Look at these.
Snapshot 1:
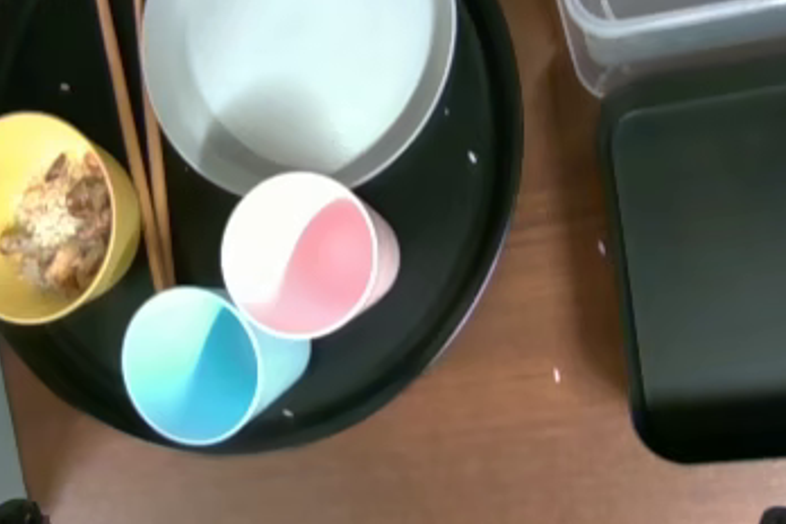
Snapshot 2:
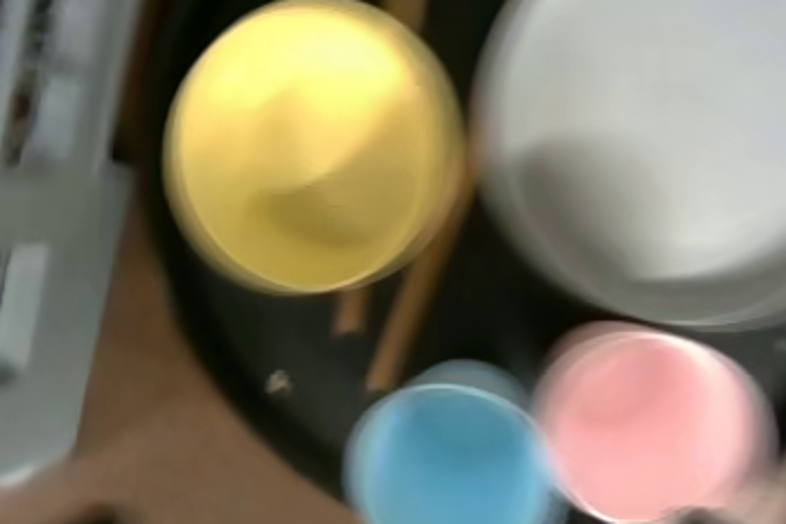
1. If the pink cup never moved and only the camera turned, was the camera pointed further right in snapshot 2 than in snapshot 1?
no
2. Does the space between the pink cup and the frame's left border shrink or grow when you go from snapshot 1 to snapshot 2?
grow
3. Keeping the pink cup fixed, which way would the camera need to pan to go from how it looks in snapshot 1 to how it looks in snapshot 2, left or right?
left
